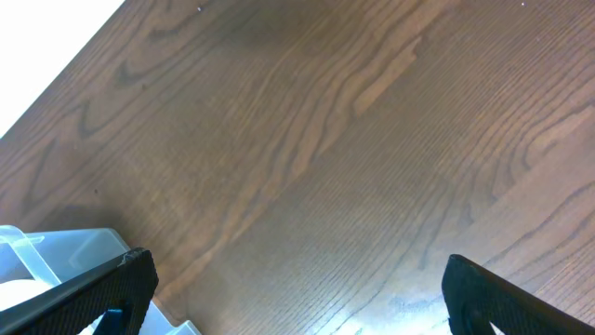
Q: In this picture, how far from the camera is the surface at (339, 271)?
A: approximately 36.1 centimeters
Q: please estimate depth for the surface at (429, 134)
A: approximately 35.4 centimeters
Q: What's the length of the vector from the surface at (553, 211) to the surface at (339, 271)?
A: approximately 24.7 centimeters
